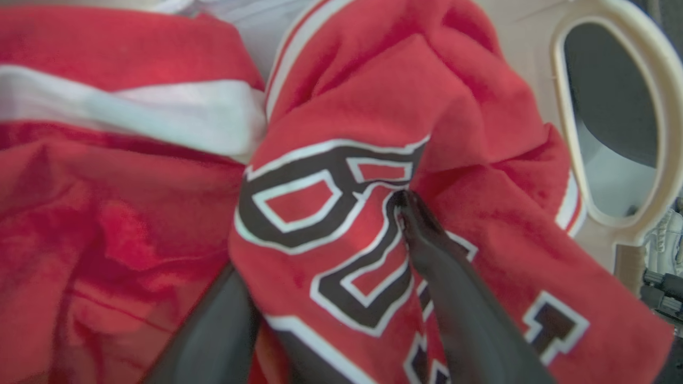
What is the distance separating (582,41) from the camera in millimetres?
251

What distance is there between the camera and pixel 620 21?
0.21m

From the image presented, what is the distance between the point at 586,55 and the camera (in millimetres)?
255

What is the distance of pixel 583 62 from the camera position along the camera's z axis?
0.854 feet

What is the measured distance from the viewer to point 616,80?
0.782ft

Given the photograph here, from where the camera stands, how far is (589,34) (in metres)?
0.24

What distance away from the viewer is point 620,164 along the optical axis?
1.210 feet
